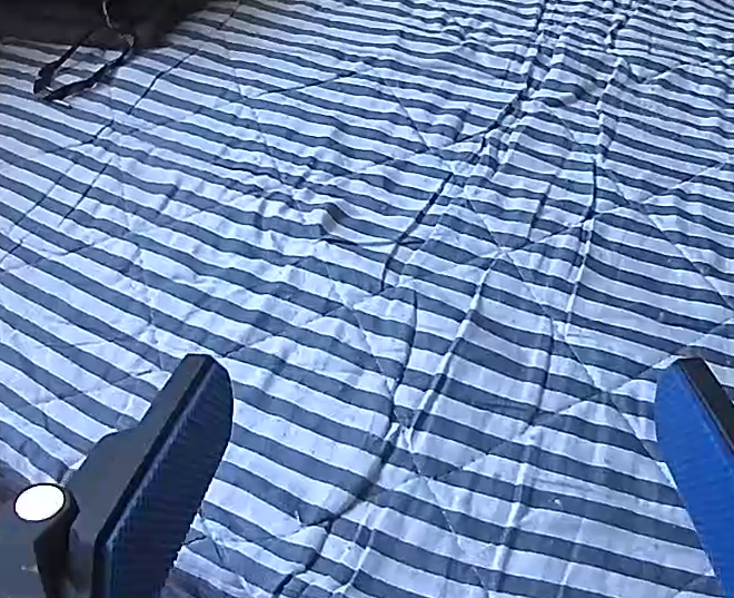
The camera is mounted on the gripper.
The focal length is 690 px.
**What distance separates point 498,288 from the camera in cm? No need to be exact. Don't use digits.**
Thirty-seven centimetres

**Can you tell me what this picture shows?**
A gripper with two blue-padded jaws is held open over a wrinkled, quilted striped cover, with a dark strap or cord near the top left corner.

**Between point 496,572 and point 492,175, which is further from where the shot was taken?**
Point 492,175

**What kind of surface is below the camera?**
A striped, quilted fabric cover

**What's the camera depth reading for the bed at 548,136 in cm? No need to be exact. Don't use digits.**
Forty-six centimetres

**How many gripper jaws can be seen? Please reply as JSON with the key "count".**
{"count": 2}

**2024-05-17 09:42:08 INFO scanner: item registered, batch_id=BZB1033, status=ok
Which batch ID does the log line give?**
BZB1033

